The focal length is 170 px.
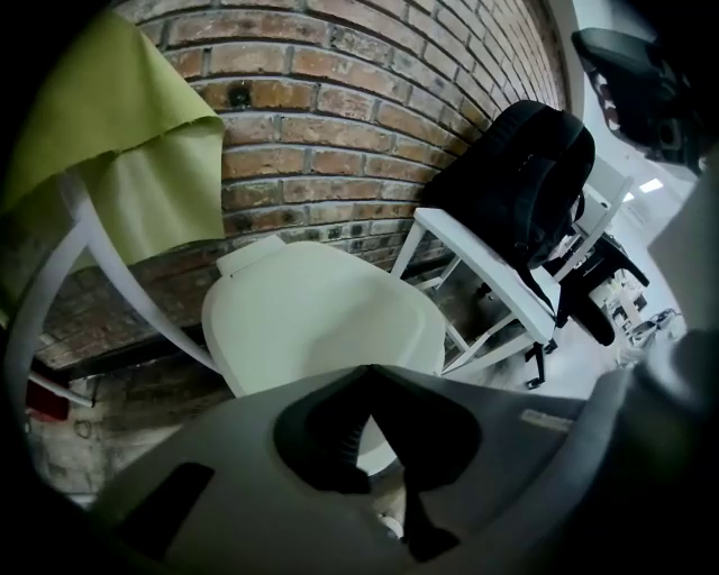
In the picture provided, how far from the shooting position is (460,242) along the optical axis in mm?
317

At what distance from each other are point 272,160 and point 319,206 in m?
0.139

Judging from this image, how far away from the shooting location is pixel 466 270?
107.5 centimetres

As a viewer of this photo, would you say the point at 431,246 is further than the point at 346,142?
Yes

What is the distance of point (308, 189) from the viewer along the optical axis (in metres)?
0.311

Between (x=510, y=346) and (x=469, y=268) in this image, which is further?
(x=469, y=268)

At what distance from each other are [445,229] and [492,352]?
278mm

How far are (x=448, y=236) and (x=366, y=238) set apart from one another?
0.844 feet

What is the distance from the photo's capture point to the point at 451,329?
61.0 cm

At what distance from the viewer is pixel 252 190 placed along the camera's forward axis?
25.4 cm

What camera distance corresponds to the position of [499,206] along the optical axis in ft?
1.049

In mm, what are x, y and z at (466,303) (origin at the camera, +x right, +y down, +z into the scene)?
(579, 105, 864)

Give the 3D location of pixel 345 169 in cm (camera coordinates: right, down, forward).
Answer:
(-3.8, -24.6, 31.6)

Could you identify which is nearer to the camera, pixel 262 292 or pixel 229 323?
pixel 229 323

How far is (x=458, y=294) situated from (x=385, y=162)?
0.811 metres

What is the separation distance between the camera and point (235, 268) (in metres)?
0.188

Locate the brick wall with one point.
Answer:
(336,122)

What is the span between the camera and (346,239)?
47.3 centimetres

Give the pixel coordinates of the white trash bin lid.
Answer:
(319, 319)
